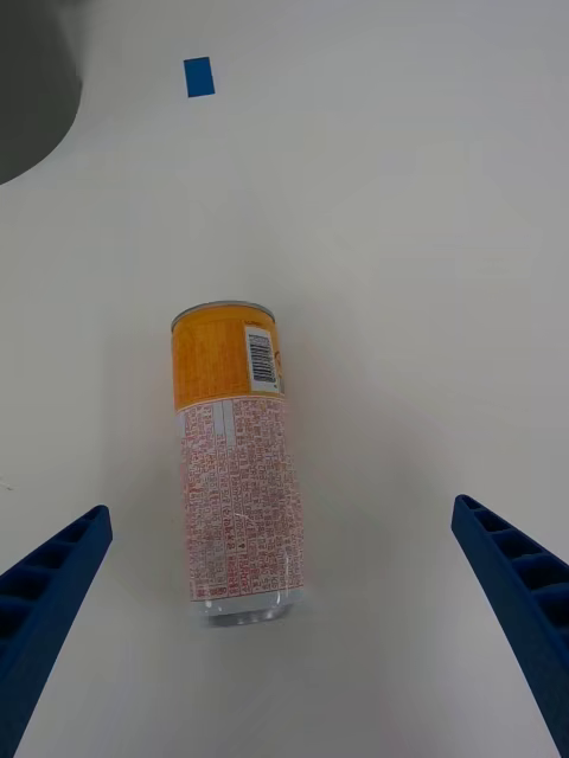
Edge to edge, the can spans 4.6 cm.
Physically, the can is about 13.2 cm in length.
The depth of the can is 18.8 cm.
